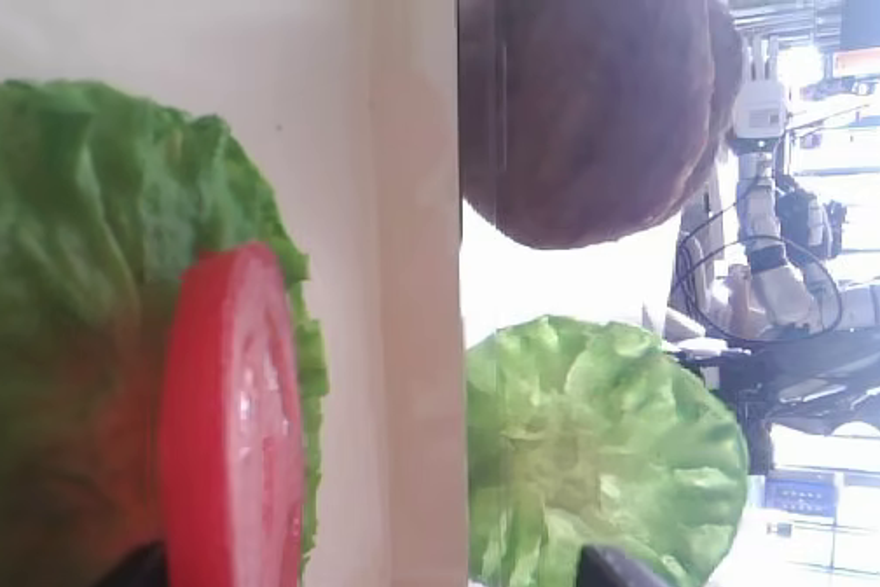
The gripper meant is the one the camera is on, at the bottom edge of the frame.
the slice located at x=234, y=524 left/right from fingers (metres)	left 0.02
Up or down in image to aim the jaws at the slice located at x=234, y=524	up
